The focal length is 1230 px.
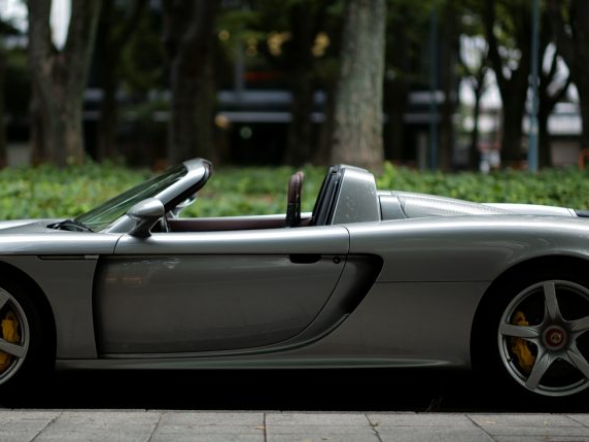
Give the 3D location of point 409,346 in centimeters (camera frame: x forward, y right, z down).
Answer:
(509, 47, 52)

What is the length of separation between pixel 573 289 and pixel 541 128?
105 feet

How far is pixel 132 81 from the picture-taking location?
140 feet

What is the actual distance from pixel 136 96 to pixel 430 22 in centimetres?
1818

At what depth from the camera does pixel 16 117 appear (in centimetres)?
5649

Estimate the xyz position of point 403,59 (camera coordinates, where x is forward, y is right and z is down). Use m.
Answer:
(41.64, 3.66, -5.45)

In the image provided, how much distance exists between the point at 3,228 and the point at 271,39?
38074 millimetres

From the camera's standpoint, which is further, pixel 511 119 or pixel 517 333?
pixel 511 119

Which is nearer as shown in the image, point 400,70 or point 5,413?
point 5,413

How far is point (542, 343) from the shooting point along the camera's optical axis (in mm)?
5131

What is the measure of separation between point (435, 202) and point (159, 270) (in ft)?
4.45

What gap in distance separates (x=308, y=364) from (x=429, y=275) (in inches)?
24.3

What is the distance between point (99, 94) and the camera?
56000 mm

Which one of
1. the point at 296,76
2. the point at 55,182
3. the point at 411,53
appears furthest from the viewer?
the point at 411,53

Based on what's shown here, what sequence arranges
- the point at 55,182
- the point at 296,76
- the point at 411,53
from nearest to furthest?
the point at 55,182, the point at 296,76, the point at 411,53

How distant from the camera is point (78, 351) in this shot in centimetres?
505

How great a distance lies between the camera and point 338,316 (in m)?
5.07

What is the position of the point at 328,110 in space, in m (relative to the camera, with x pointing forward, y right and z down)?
(32.02, 0.89, -2.87)

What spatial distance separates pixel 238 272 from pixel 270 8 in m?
28.3

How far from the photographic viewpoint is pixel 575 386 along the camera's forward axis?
16.9ft

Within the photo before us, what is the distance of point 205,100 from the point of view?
23.6 m

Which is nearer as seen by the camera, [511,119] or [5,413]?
[5,413]

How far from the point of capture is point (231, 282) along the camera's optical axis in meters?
5.02
